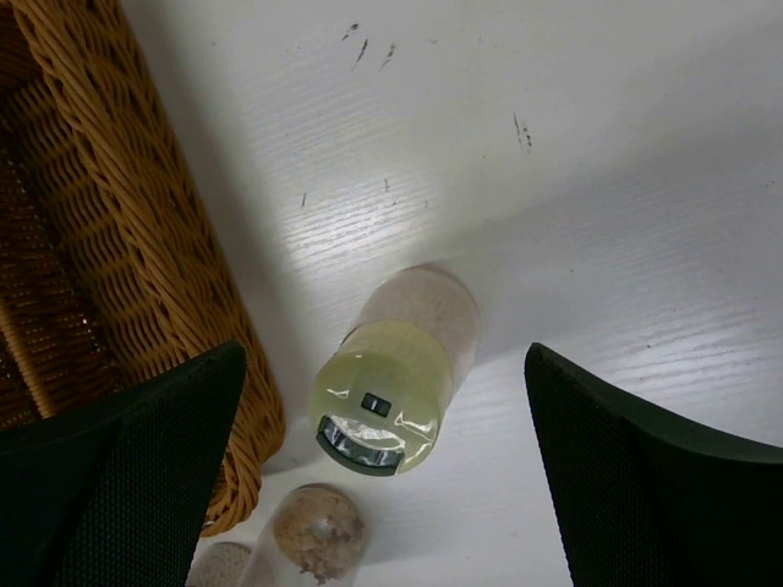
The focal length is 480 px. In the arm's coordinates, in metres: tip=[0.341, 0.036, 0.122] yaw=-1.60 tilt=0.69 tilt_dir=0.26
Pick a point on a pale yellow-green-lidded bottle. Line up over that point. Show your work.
Pale yellow-green-lidded bottle: pixel (382, 396)
Going straight down, the gripper lands at: (396, 336)
Offset right in the image ~ -0.002 m
Offset up in the image ~ -0.017 m
Image right, in the arm's axes = (cos(yaw), sin(yaw)) = (cos(-1.60), sin(-1.60)) = (-0.029, -1.000)
Image up, in the arm's axes = (-sin(yaw), cos(yaw)) = (1.000, -0.029)
Move = offset right * image right + offset up * image up = -0.002 * (-0.029, -1.000) + (-0.017) * (1.000, -0.029) = (-0.017, 0.002) m
Target = tip + move = (0.341, 0.036) + (-0.017, 0.002) = (0.324, 0.038) m
Length of the move = sqrt((-0.017)**2 + 0.002**2) = 0.017 m
Lined up to begin with (within 0.02 m)? 0.017 < 0.02, so yes
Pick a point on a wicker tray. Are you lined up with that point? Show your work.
Wicker tray: pixel (82, 116)
Going straight down, the gripper lands at: (396, 336)
Offset right in the image ~ -0.145 m
Offset up in the image ~ 0.080 m
Image right, in the arm's axes = (cos(yaw), sin(yaw)) = (cos(-1.60), sin(-1.60)) = (-0.029, -1.000)
Image up, in the arm's axes = (-sin(yaw), cos(yaw)) = (1.000, -0.029)
Move = offset right * image right + offset up * image up = -0.145 * (-0.029, -1.000) + 0.080 * (1.000, -0.029) = (0.084, 0.143) m
Target = tip + move = (0.341, 0.036) + (0.084, 0.143) = (0.425, 0.179) m
Length of the move = sqrt(0.084**2 + 0.143**2) = 0.166 m
Lined up (within 0.02 m)? 0.166 >= 0.02, so no
